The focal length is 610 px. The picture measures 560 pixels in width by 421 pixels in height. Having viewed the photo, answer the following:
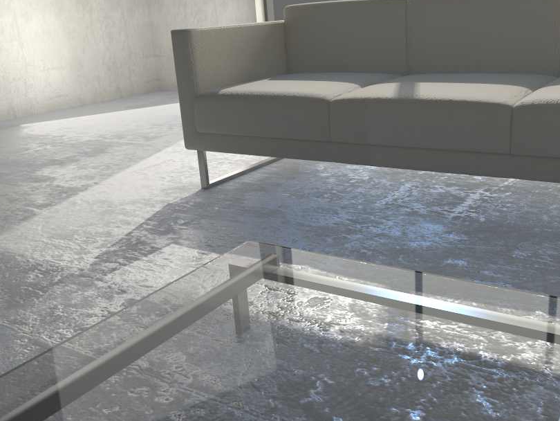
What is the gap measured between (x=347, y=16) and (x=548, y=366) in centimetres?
194

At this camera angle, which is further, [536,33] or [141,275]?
[536,33]

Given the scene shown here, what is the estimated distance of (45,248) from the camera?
6.13 feet

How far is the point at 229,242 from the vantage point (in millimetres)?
1798

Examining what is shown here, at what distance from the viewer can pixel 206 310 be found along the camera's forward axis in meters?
0.98

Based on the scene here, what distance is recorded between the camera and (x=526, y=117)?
1.58 metres

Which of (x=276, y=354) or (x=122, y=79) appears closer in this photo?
(x=276, y=354)

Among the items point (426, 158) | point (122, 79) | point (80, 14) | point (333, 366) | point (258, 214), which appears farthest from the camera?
point (122, 79)

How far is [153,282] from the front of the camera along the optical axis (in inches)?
61.7

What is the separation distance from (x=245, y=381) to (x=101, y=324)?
0.30 m

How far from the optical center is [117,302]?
1.48m

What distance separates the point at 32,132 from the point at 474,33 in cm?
285

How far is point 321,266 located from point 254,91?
3.69ft

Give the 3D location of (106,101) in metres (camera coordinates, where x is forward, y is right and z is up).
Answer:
(5.17, -1.44, 0.91)

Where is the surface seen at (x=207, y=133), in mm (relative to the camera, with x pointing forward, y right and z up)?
(2270, -265, 284)

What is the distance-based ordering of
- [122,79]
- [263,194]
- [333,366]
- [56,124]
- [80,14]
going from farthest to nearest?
[122,79], [80,14], [56,124], [263,194], [333,366]

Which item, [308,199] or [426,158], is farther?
[308,199]

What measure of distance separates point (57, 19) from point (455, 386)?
4.76m

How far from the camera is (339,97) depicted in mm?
1909

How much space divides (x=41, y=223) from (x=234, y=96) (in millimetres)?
778

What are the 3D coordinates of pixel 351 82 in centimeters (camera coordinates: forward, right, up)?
(215, 25, 45)

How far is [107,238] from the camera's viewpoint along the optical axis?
1913 millimetres

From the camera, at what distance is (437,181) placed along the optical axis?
2239 mm
